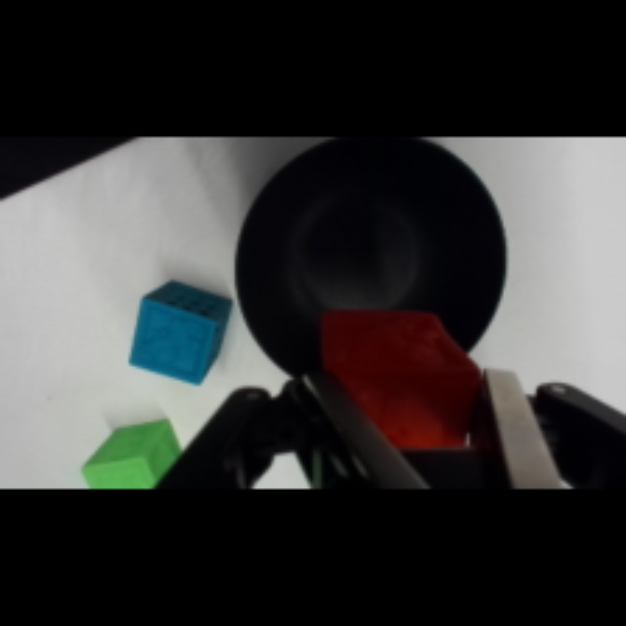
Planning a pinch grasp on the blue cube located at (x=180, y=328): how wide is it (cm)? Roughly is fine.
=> About 6 cm
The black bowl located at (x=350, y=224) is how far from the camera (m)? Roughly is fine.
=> About 0.27 m
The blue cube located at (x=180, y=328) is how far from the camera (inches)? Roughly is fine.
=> About 10 in
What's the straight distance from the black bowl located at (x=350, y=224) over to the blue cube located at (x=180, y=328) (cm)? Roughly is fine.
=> About 15 cm
